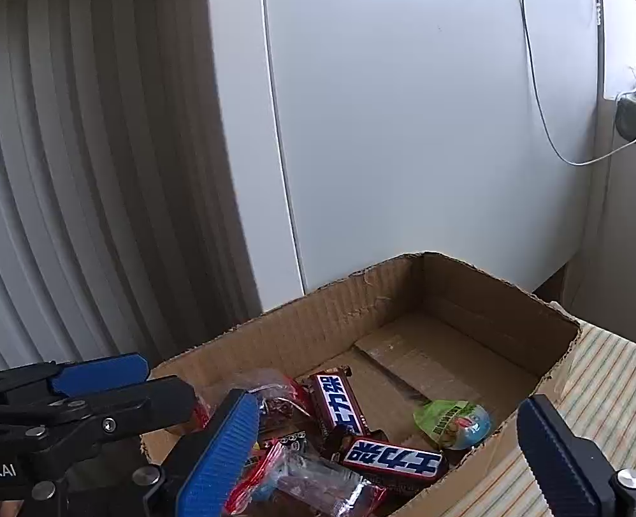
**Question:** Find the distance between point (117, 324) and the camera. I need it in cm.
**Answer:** 35.3

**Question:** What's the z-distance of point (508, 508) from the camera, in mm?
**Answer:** 168

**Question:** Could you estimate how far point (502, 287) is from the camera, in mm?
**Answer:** 263

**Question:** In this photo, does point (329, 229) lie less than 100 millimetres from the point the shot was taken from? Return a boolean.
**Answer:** false

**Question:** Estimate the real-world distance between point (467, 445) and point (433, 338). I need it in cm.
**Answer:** 12.2

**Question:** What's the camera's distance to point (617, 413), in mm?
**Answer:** 202

